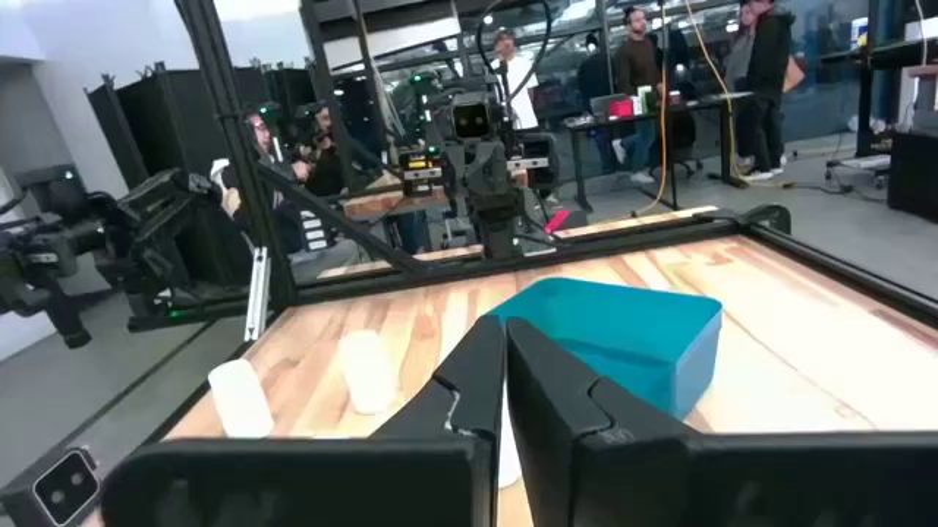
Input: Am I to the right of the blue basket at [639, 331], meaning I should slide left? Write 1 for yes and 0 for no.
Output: 0
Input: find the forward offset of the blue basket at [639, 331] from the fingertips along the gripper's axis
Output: 30.8 cm
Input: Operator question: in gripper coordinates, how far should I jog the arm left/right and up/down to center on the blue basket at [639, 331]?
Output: 15.4 cm right; 16.8 cm down
